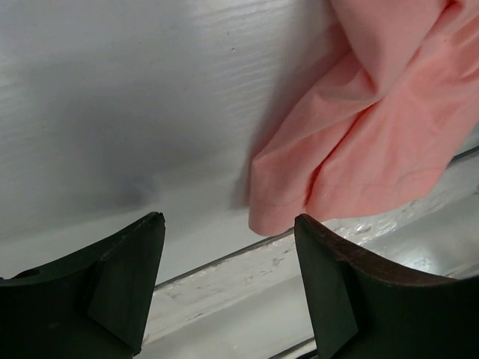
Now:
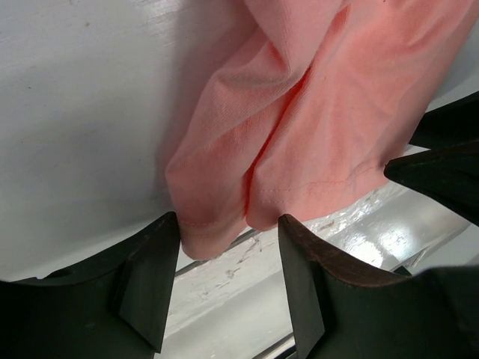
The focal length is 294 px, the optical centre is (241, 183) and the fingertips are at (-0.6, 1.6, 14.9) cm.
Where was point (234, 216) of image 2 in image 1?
[296, 205]
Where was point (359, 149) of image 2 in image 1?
[408, 161]
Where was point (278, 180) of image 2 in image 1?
[340, 178]
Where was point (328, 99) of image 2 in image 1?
[390, 116]
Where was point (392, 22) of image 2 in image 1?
[450, 57]
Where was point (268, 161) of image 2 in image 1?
[334, 161]
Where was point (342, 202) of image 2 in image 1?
[387, 205]
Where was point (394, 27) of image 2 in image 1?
[451, 62]
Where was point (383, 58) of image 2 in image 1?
[438, 86]
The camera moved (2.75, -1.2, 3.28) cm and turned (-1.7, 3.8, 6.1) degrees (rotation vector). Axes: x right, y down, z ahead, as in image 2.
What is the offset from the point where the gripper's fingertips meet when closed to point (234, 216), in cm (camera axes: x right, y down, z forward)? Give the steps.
Same point in image 1: (296, 205)
Lens distortion: small
Without the rotation = (296, 205) rotated by (1.7, -3.8, -6.1) degrees = (278, 191)
Parallax in x = 278 - 234 = 44 px
Pixels from centre = 278 - 241 = 37 px
Depth = (focal length * move right - pixels from centre * move ahead) / parallax = (294 * 2.75 - 37 * 3.28) / 44 = (808.5 - 121.36) / 44 = 687.14 / 44 = 15.6 cm
Right of the camera = (x - centre x) * depth / focal length = (234 - 241) * 15.6 / 294 = -0.4 cm
Down from the camera = (y - centre y) * depth / focal length = (216 - 183) * 15.6 / 294 = 1.8 cm
Offset = (right, down, depth) - fingertips = (-0.4, 1.8, 15.6) - (-0.6, 1.6, 14.9) = (0.2, 0.2, 0.7) cm
Between the fingers? yes
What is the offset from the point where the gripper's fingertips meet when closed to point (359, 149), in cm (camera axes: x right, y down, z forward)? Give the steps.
Same point in image 1: (408, 161)
Lens distortion: small
Without the rotation = (408, 161) rotated by (1.7, -3.8, -6.1) degrees = (380, 137)
Parallax in x = 380 - 359 = 21 px
Pixels from centre = 380 - 241 = 139 px
Depth = (focal length * move right - pixels from centre * move ahead) / parallax = (294 * 2.75 - 139 * 3.28) / 21 = (808.5 - 455.92) / 21 = 352.58 / 21 = 16.8 cm
Right of the camera = (x - centre x) * depth / focal length = (359 - 241) * 16.8 / 294 = 6.7 cm
Down from the camera = (y - centre y) * depth / focal length = (149 - 183) * 16.8 / 294 = -1.9 cm
Offset = (right, down, depth) - fingertips = (6.7, -1.9, 16.8) - (-0.6, 1.6, 14.9) = (7.3, -3.5, 1.9) cm
Between the fingers? no
